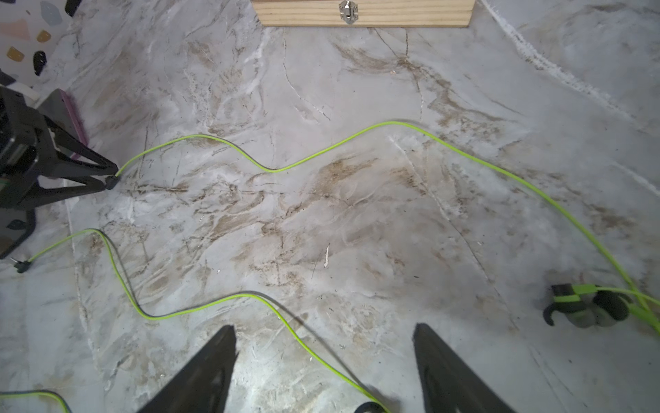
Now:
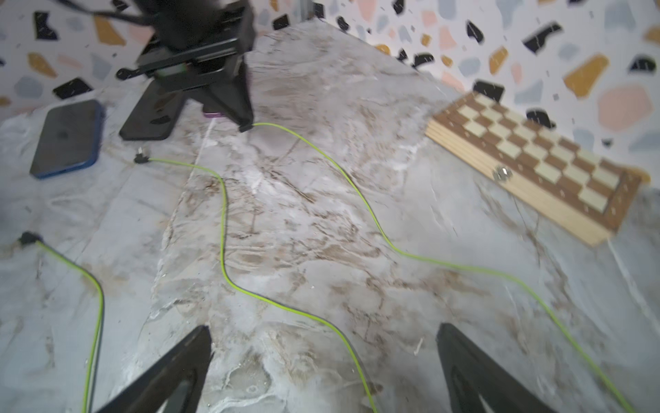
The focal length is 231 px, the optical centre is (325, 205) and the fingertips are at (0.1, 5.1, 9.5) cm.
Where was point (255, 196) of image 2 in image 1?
[135, 224]
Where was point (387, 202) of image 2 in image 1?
[253, 135]
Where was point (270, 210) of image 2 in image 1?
[153, 228]
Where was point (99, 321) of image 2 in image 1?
out of view
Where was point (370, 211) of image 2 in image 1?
[243, 156]
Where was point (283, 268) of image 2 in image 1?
[188, 272]
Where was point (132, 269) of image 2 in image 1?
[72, 363]
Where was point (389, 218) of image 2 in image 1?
[261, 150]
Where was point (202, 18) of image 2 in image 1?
out of view
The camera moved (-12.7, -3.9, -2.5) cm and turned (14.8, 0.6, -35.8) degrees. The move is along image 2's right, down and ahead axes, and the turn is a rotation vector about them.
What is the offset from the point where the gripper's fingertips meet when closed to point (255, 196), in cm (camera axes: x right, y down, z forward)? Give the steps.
Match in image 1: (135, 224)
Lens distortion: small
With the camera's turn undone = (135, 224) rotated by (-14.8, -0.6, 35.8) degrees = (140, 164)
Disparity in x = 140 - 255 = -115 px
Pixels from centre = 140 - 325 = -185 px
Depth = (focal length * move right - pixels from centre * move ahead) / disparity = (231 * (-12.7) - (-185) * (-2.5)) / (-115) = (-2933.7 - 462.5) / (-115) = -3396.2 / (-115) = 29.5 cm
Right of the camera: about -8.9 cm
Down from the camera: about -1.0 cm
Offset = (right, down, depth) - fingertips = (-8.9, -1.0, 29.5) - (0.1, 5.1, 9.5) = (-9.0, -6.1, 20.0) cm
If I closed now, would that point be between the fingertips? no
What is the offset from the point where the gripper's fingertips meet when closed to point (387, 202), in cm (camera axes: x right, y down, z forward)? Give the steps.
Match in image 1: (253, 135)
Lens distortion: small
With the camera's turn undone = (253, 135) rotated by (-14.8, -0.6, 35.8) degrees = (289, 166)
Disparity in x = 289 - 387 = -98 px
Pixels from centre = 289 - 325 = -36 px
Depth = (focal length * move right - pixels from centre * move ahead) / disparity = (231 * (-12.7) - (-36) * (-2.5)) / (-98) = (-2933.7 - 90) / (-98) = -3023.7 / (-98) = 30.9 cm
Right of the camera = (x - centre x) * depth / focal length = (387 - 325) * 30.9 / 231 = 8.3 cm
Down from the camera = (y - centre y) * depth / focal length = (202 - 205) * 30.9 / 231 = -0.4 cm
Offset = (right, down, depth) - fingertips = (8.3, -0.4, 30.9) - (0.1, 5.1, 9.5) = (8.2, -5.5, 21.4) cm
If I closed now, would that point be between the fingertips? no
